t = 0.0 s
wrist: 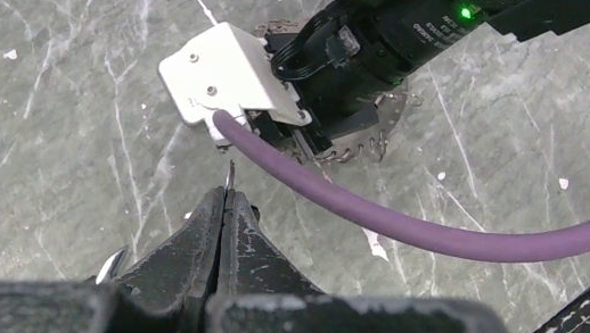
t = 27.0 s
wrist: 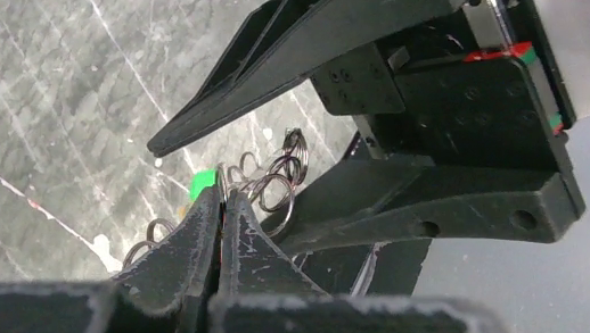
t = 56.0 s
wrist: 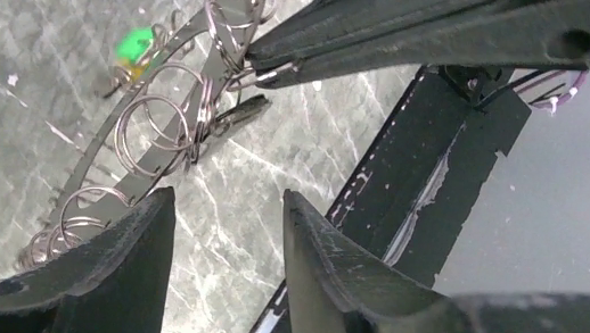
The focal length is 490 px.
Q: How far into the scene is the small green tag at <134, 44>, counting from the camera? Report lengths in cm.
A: 36.9
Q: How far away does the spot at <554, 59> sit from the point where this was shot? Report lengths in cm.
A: 12.4
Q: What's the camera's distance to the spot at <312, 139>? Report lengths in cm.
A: 42.6
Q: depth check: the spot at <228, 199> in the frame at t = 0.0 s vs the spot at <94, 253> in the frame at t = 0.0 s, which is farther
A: spot at <94, 253> in the frame at t = 0.0 s
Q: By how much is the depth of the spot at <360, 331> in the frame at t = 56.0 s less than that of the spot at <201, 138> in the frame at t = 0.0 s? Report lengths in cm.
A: 36.7
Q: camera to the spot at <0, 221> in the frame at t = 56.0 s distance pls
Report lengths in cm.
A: 31.7
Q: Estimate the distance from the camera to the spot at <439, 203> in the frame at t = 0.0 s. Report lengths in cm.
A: 42.2
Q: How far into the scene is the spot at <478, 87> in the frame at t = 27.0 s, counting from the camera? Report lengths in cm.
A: 15.9
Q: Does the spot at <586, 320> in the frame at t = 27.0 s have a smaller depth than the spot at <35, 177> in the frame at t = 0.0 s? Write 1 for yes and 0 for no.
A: 0
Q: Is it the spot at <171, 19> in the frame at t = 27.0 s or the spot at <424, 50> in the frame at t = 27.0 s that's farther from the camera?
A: spot at <171, 19> in the frame at t = 27.0 s
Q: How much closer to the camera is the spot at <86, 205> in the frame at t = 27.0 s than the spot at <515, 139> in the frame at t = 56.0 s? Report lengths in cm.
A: 16.5
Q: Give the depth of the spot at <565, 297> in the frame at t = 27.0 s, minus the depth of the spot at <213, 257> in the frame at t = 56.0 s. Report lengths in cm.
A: 18.5
